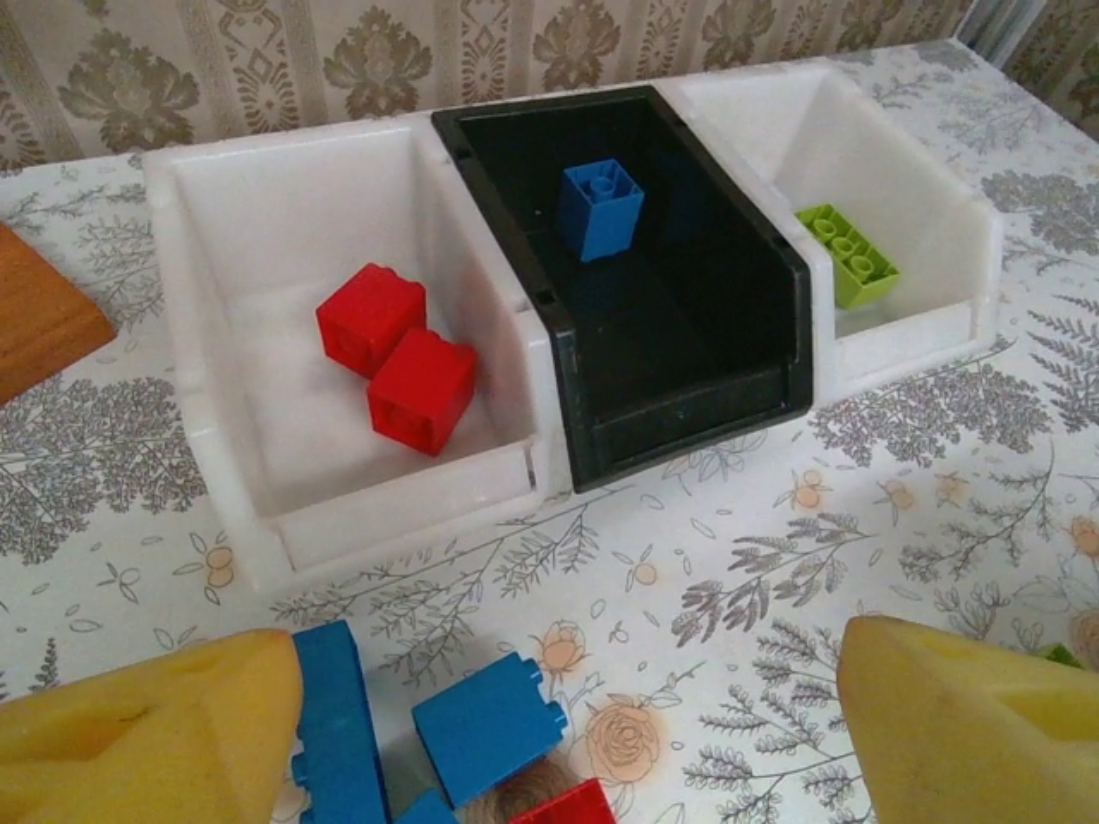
Which item needs a wide doorway for the arm to carry it through, the black tray at [687, 412] or the blue bricks? -> The black tray
Which would need a smaller patch of clear table to be put down, the black tray at [687, 412] or the blue bricks? -> The blue bricks
